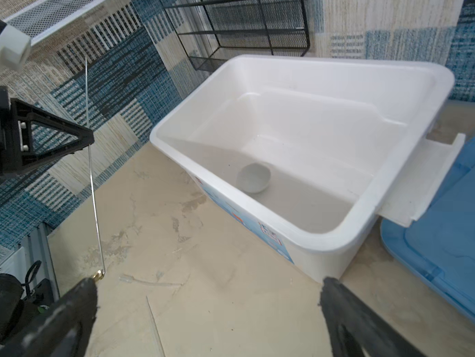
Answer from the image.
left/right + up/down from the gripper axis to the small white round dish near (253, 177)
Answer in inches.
right: 3.5 inches, down: 5.3 inches

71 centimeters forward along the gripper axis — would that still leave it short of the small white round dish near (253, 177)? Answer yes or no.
no

